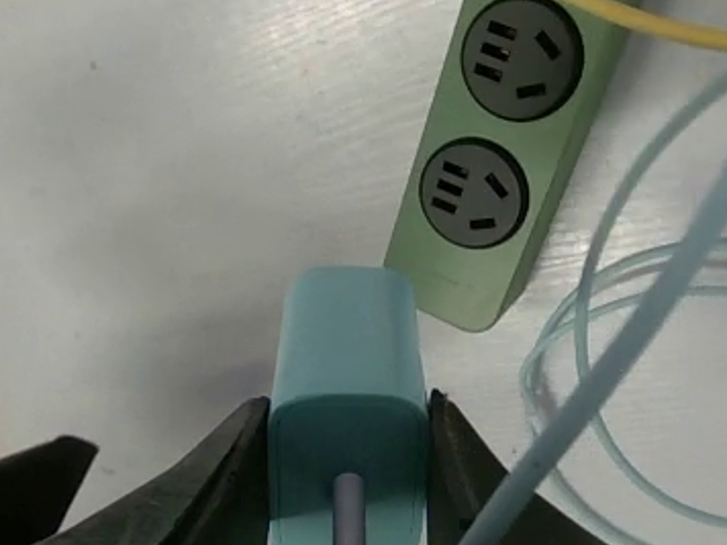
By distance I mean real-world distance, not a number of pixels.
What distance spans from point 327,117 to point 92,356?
197mm

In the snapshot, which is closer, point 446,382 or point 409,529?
point 409,529

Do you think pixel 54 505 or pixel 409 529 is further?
pixel 54 505

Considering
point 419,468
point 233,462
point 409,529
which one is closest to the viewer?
point 409,529

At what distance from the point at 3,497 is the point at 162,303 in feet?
0.388

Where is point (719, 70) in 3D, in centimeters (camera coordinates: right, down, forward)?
(10.8, -6.1, 24.3)

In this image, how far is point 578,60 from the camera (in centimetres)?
23.1

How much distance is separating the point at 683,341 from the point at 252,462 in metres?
0.205

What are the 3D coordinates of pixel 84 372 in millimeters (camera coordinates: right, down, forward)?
(-148, 54, 426)

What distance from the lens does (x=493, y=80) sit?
24.2cm

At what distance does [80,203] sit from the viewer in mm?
383

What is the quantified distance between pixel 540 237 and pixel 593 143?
1.40 inches

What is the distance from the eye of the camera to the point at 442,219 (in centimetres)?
26.7

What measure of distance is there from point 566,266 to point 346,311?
0.162m

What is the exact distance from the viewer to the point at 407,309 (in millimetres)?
151

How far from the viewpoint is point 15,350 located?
1.462 feet

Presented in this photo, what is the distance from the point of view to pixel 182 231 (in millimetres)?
360

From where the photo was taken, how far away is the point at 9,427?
1.560ft

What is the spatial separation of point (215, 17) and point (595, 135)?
0.152m

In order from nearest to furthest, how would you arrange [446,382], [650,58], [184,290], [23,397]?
[650,58], [446,382], [184,290], [23,397]

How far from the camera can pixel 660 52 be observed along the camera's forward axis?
0.814 feet

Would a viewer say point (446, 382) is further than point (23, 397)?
No

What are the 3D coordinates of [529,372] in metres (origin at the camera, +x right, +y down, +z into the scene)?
(0.064, 0.039, 0.306)
